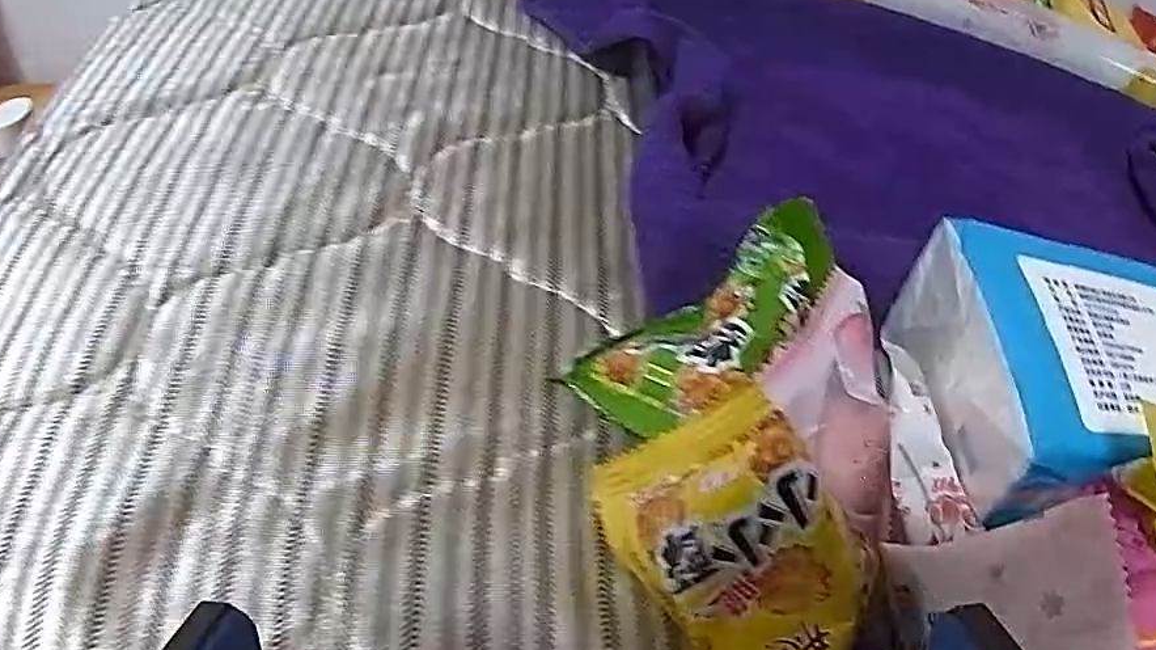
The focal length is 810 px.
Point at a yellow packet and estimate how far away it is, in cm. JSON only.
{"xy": [740, 560], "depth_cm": 16.9}
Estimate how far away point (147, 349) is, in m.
0.22
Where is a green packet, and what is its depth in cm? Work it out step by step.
Location: (714, 324)
Edge pixels: (601, 417), (828, 241)
Size in pixels = √((828 - 601)² + (417 - 241)²) = 287 px
Actual size ≈ 8.0 cm
Distance = focal length · actual size / size in pixels = 810 · 8.0 / 287 = 22.6 cm
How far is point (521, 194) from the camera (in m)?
0.29
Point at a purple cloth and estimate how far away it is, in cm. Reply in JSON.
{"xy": [871, 127], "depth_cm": 35.8}
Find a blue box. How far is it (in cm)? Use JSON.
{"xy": [1106, 376], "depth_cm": 20.0}
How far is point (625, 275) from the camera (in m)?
0.27
